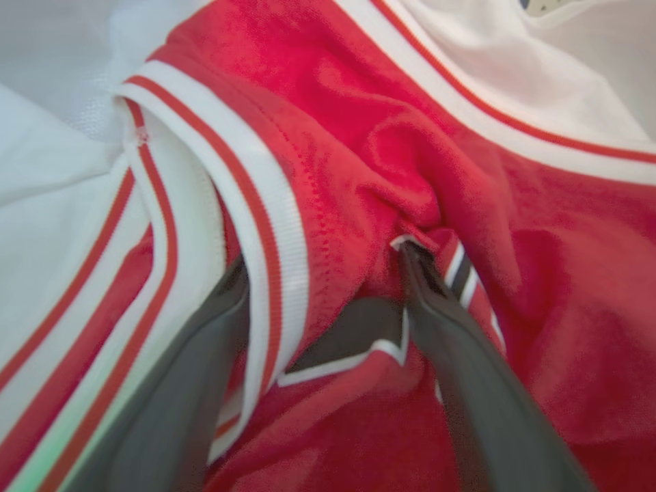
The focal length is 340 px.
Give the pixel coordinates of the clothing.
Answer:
(568, 308)

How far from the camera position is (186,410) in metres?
0.063

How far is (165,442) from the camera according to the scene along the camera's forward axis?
5.8cm

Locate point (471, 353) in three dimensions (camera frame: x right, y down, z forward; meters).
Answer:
(0.031, 0.023, 0.073)

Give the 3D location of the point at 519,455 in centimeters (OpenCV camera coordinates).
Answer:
(3.2, 3.5, 5.6)

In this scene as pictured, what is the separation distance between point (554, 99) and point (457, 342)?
127 mm

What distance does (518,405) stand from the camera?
62mm

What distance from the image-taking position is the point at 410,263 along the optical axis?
9.7 centimetres

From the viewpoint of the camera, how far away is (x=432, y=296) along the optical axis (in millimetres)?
87

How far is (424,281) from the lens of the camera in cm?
9.3

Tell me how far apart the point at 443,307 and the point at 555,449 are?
0.035 meters

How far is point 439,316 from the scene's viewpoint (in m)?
0.081

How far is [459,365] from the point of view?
72 millimetres
